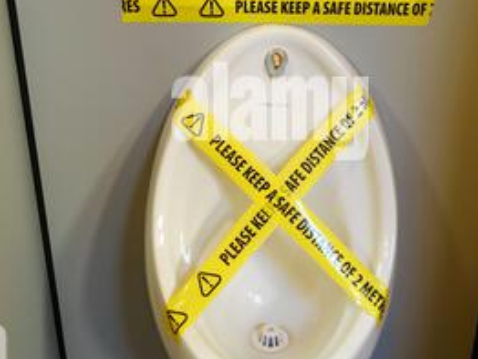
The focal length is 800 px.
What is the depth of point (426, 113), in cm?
115.9
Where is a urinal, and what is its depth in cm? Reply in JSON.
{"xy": [278, 285], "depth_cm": 118.9}
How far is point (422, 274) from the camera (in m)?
1.248
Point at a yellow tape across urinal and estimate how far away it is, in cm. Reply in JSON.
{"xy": [274, 208], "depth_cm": 110.7}
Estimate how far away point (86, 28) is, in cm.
110.8
